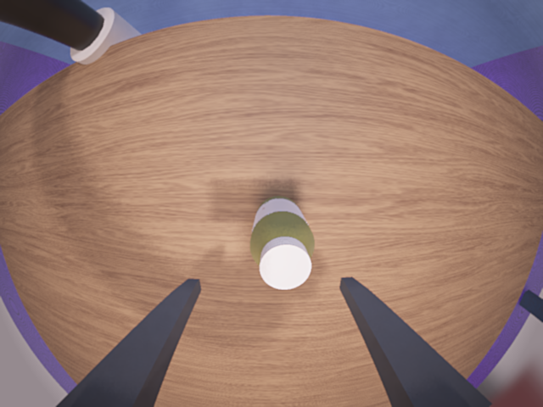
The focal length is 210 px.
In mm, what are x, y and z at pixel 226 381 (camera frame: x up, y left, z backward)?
(-328, 82, -291)

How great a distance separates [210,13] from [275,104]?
54.0 cm

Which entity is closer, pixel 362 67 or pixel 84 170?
pixel 362 67

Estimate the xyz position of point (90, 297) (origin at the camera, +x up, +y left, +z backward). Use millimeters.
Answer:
(-164, 317, -254)

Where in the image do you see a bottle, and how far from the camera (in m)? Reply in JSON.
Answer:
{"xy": [282, 242], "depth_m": 0.121}

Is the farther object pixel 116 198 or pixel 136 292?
pixel 136 292

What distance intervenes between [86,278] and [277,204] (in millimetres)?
340

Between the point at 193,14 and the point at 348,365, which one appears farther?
the point at 193,14

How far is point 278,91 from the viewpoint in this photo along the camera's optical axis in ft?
0.647

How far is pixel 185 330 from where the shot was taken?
10.26 inches

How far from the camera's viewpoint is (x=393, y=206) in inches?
8.79

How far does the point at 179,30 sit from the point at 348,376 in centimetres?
59.9

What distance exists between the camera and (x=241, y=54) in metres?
0.187

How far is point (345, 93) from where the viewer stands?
0.646ft

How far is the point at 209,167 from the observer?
213 millimetres

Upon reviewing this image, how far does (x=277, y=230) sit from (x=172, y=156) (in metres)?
0.149

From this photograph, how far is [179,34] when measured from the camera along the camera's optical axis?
0.584 ft

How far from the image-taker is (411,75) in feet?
0.620
